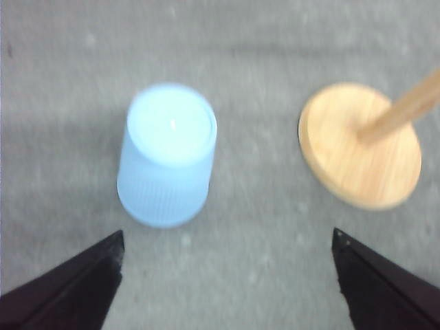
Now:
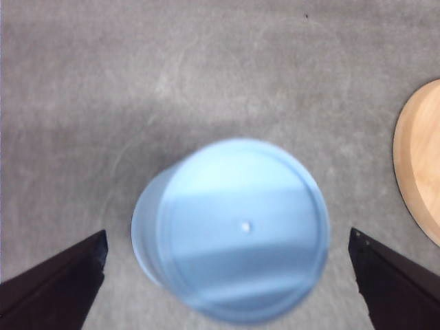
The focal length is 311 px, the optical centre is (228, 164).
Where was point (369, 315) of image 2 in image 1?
on the gripper
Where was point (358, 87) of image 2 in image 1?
[271, 95]
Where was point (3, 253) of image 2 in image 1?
[30, 199]
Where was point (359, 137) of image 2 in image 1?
[274, 125]
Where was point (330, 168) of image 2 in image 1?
[254, 145]
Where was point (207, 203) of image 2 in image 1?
[154, 115]
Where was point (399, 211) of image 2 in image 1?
[305, 172]
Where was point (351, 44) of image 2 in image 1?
[265, 69]
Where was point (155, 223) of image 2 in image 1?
[128, 122]
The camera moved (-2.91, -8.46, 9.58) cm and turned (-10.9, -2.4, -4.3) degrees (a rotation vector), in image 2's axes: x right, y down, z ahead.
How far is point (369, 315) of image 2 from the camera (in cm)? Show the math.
Match in image 1: it moves with the camera, so can't triangulate
Estimated depth ≈ 10.0 cm
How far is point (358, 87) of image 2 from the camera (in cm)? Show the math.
Match in image 1: (271, 95)
Lens distortion: small
With the camera's turn undone = (271, 95) rotated by (10.9, 2.4, 4.3) degrees = (295, 33)
Shift in x = 295 - 358 = -63 px
Pixels from centre = 295 - 228 = 67 px
Depth = (focal length · move right - pixels from centre · move ahead) / shift = (311 · (-2.91) - 67 · 9.58) / (-63) = (-905.01 - 641.86) / (-63) = -1546.87 / (-63) = 24.6 cm
